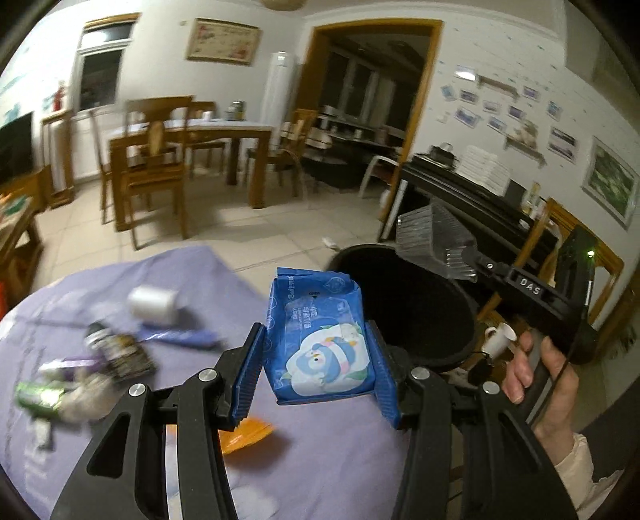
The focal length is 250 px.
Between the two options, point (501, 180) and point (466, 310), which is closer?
point (466, 310)

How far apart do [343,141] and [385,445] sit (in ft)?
11.742

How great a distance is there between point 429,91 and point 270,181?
226.1 cm

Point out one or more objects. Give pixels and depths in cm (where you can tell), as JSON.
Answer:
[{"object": "dark snack packet", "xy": [120, 354], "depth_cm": 17.2}, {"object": "blue tube", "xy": [180, 338], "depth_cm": 21.6}, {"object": "clear plastic tray", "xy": [434, 236]}, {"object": "orange wrapper", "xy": [244, 434], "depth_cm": 15.2}, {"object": "white roll", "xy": [154, 306], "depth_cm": 21.0}, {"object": "black round bin", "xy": [404, 308], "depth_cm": 50.5}]

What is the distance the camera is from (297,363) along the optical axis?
0.096m

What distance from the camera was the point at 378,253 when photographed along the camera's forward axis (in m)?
0.456

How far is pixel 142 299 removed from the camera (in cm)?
20.7

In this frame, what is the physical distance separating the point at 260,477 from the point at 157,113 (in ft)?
5.291

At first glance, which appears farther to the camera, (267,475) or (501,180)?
(501,180)

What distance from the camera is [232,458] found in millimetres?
143

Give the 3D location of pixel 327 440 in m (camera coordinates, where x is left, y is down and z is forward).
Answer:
(-0.011, 0.144, 0.170)

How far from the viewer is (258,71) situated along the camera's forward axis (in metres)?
2.803

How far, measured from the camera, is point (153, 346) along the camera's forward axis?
0.206 metres

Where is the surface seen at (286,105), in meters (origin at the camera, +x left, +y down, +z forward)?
(0.423, -2.434, 3.103)

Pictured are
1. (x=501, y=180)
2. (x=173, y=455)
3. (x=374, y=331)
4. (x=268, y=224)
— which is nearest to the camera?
(x=374, y=331)

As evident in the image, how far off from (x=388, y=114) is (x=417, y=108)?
10.607 feet

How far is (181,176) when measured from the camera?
4.699ft

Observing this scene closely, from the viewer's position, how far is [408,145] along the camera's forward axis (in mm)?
2289
